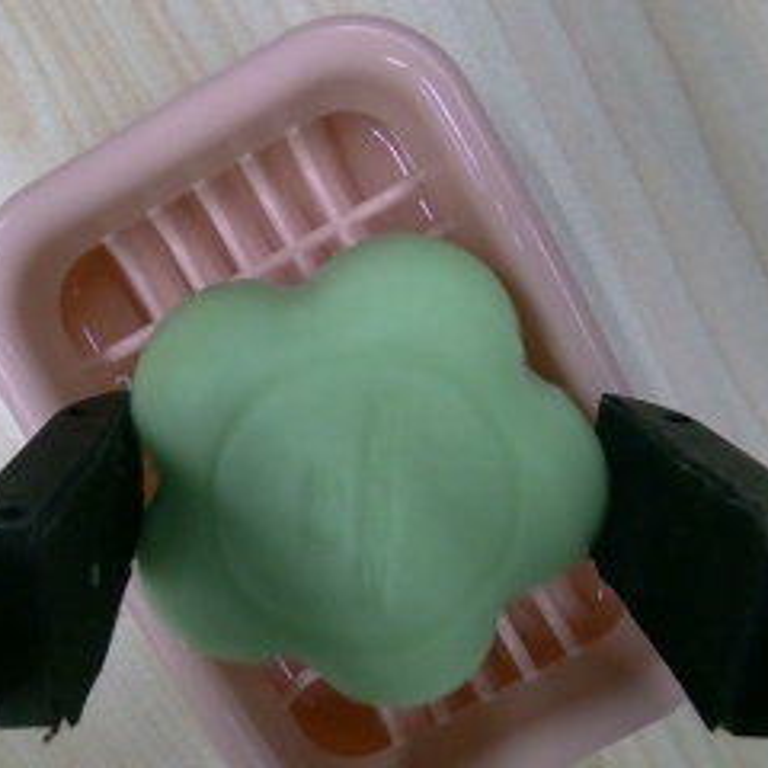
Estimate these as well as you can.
Query: Can you estimate how wide the green soap at [385, 481] actually is? A rough figure will do.
Result: 0.05m
Query: Depth to the pink soap dish at [328, 148], please. A rough figure will do.
Result: 0.12m
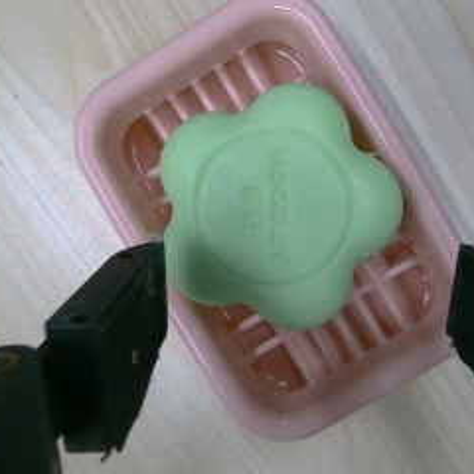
Query: Depth to the green soap at [289, 202], please. A rough figure will do.
Result: 0.10m
